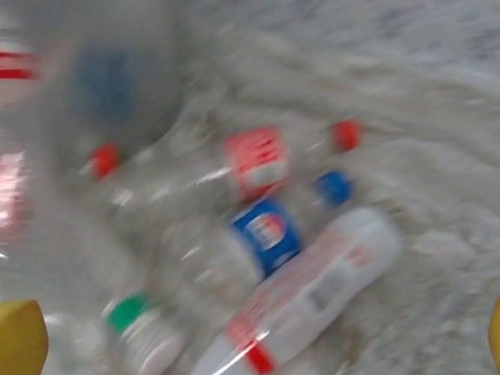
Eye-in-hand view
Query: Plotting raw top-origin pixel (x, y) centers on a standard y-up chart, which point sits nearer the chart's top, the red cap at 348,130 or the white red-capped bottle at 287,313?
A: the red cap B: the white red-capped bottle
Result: B: the white red-capped bottle
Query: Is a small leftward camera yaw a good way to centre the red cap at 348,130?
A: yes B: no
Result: B: no
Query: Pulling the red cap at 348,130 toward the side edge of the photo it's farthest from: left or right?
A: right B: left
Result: B: left
